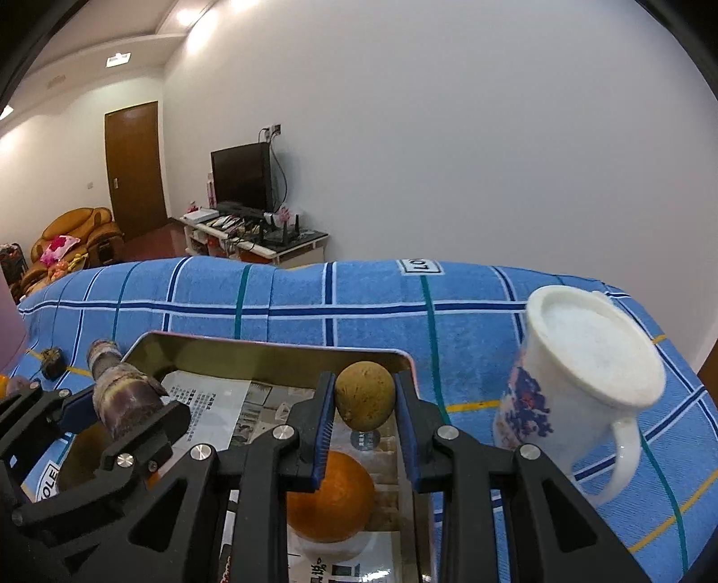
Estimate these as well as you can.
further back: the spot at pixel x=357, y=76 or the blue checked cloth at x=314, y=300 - the spot at pixel x=357, y=76
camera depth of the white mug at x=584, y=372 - 0.087 metres
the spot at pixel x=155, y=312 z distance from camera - 0.209 metres
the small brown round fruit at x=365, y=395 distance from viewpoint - 0.105 metres
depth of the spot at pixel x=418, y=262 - 0.245 metres
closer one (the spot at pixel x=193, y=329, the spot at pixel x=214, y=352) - the spot at pixel x=214, y=352
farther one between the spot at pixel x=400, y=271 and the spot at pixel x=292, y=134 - the spot at pixel x=292, y=134
